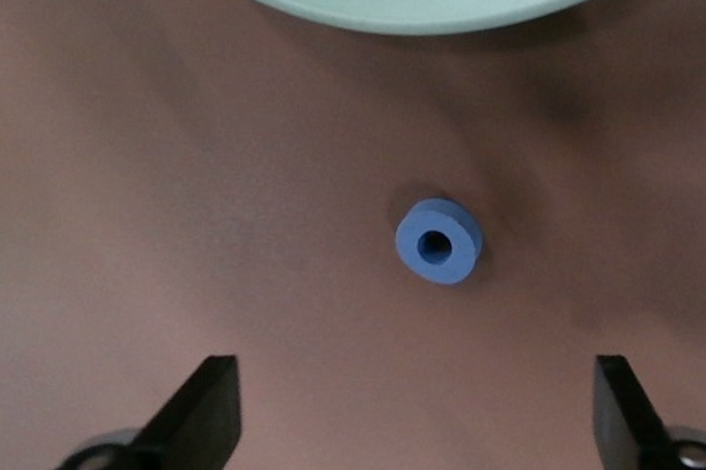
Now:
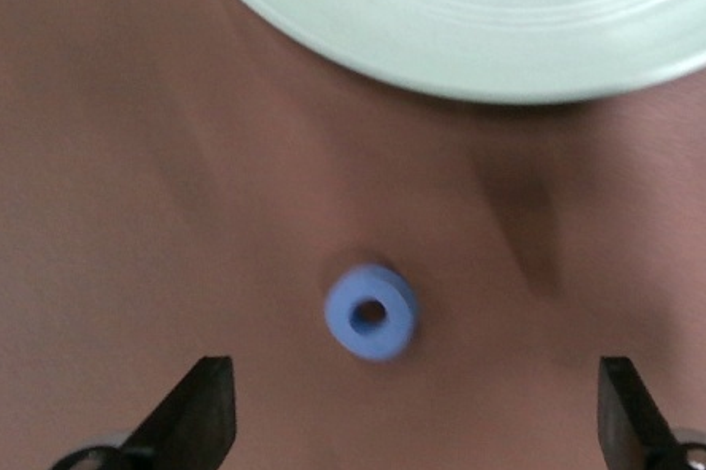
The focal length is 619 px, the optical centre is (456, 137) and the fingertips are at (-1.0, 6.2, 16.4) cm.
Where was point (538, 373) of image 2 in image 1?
[608, 278]
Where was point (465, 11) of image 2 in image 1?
out of view
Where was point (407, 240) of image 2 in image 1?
[462, 169]
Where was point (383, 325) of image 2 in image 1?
[450, 253]
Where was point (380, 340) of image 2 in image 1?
[450, 266]
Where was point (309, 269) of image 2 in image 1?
[376, 211]
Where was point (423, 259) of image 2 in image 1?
[481, 183]
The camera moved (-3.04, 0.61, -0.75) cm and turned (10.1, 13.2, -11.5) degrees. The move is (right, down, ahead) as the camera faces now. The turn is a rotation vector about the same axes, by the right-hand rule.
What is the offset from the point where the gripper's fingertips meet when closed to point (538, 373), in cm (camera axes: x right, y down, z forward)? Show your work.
Match in image 1: (608, 278)
Lens distortion: small
Corrected for the turn = (608, 278) rotated by (-10.1, -13.2, 11.5) degrees = (424, 408)
Disparity in x = 424 − 538 = -114 px
Pixels from centre = 424 − 456 = -32 px
Depth = (focal length × move right − pixels from centre × move ahead) ÷ disparity = (619 × (-3.04) − (-32) × (-0.75)) ÷ (-114) = (-1881.76 − 24) ÷ (-114) = -1905.76 ÷ (-114) = 16.7 cm
Right of the camera = (x − centre x) × depth ÷ focal length = (538 − 456) × 16.7 ÷ 619 = 2.2 cm
Down from the camera = (y − centre y) × depth ÷ focal length = (373 − 137) × 16.7 ÷ 619 = 6.4 cm
Offset = (right, down, depth) − fingertips = (2.2, 6.4, 16.7) − (-1.0, 6.2, 16.4) = (3.2, 0.2, 0.3) cm
Between the fingers? maybe
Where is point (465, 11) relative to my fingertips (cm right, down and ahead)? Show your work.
Match in image 1: out of view, so can't triangulate
Depth ≈ 14.9 cm
Right of the camera = (x − centre x) × depth ÷ focal length = (465 − 456) × 14.9 ÷ 619 = 0.2 cm
Down from the camera = (y − centre y) × depth ÷ focal length = (11 − 137) × 14.9 ÷ 619 = -3.0 cm
Offset = (right, down, depth) − fingertips = (0.2, -3.0, 14.9) − (-1.0, 6.2, 16.4) = (1.2, -9.2, -1.5) cm
Between the fingers? no
